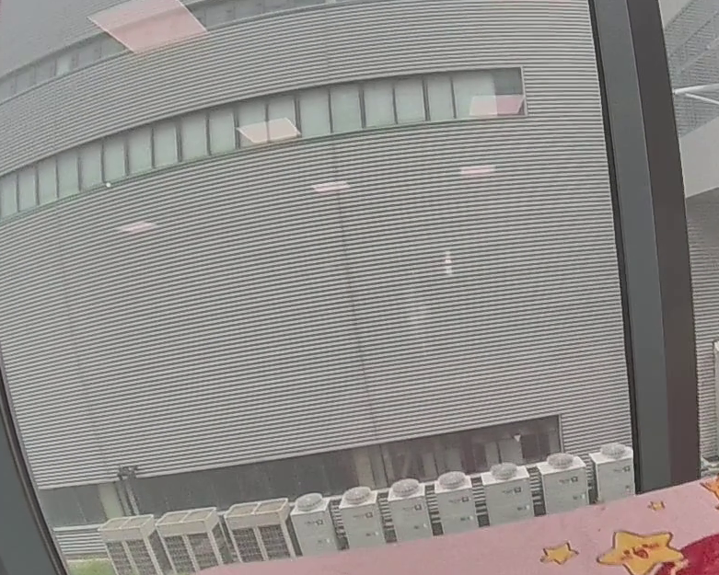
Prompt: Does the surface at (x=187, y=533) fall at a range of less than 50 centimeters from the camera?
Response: No.

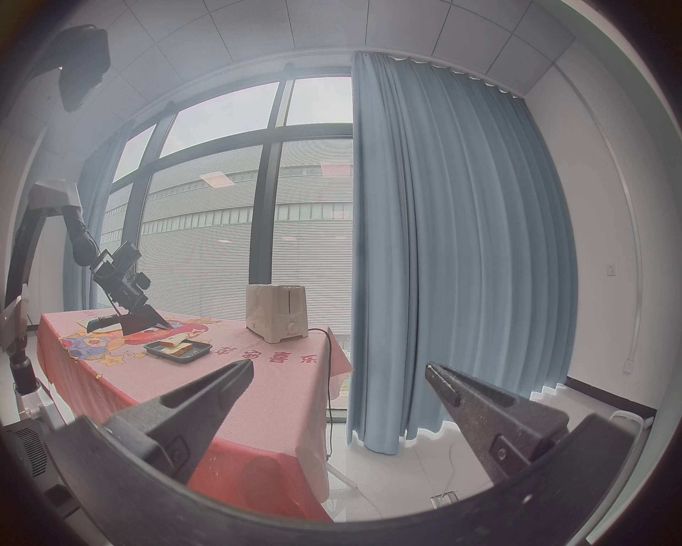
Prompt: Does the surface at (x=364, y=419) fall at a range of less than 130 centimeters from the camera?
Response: Yes.

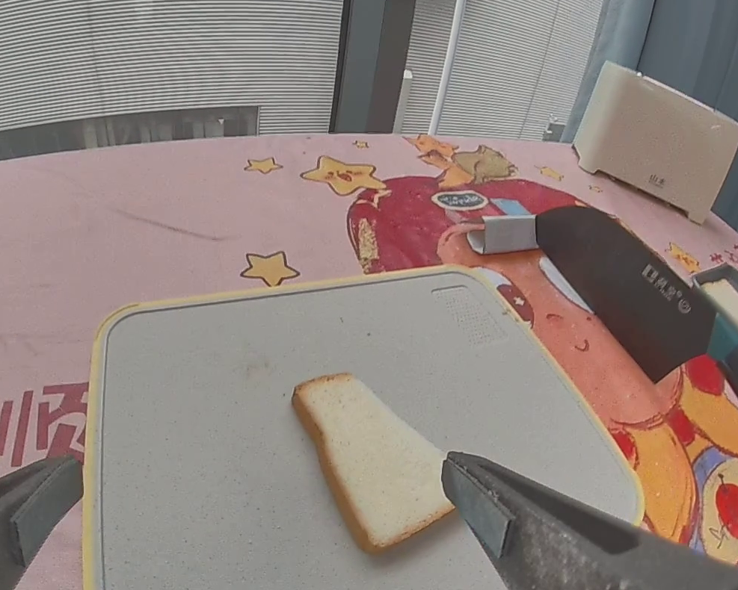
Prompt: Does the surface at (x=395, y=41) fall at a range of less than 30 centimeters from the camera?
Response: No.

